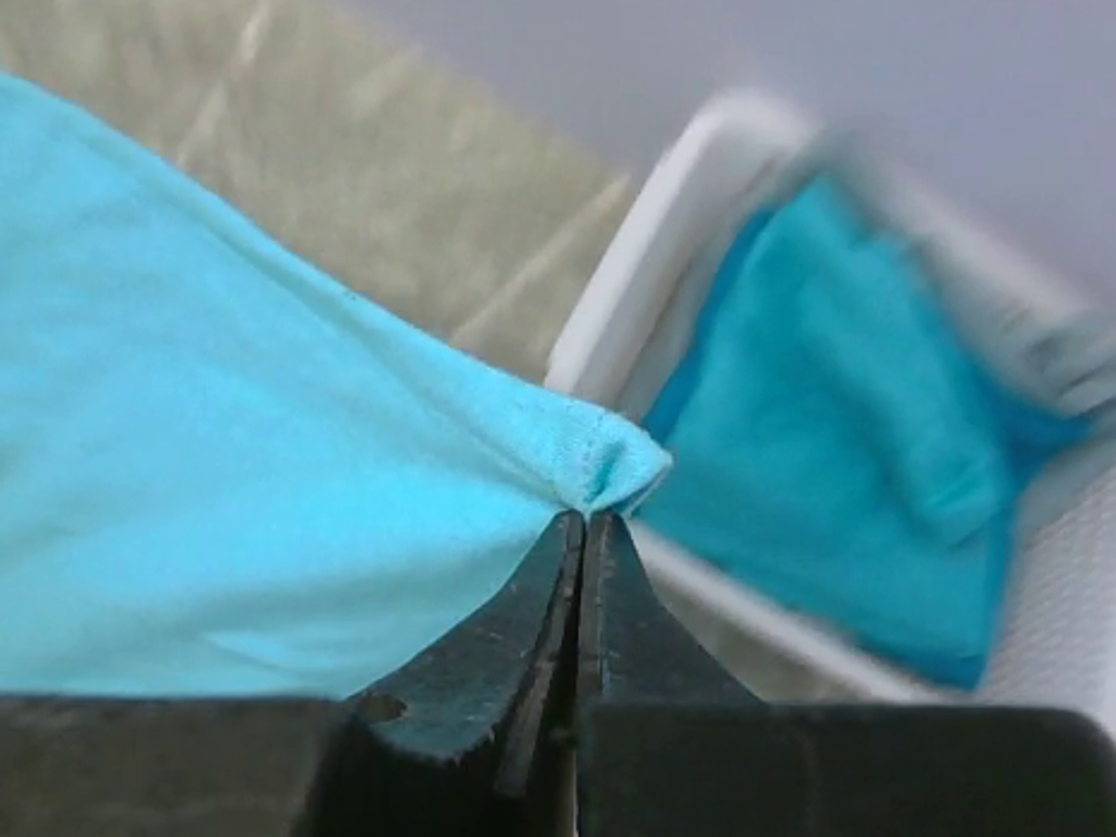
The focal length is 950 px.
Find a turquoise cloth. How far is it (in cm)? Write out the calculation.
Position in the image: (855, 461)
Endpoints: (694, 336), (1016, 497)
Size in pixels = √((1016 - 694)² + (497 - 336)²) = 360 px
Physical size ≈ 20.0 cm
Distance from the camera = focal length · physical size / size in pixels = 950 · 20.0 / 360 = 52.8 cm
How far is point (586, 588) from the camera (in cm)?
10.9
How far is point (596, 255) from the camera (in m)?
0.581
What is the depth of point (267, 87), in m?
0.544
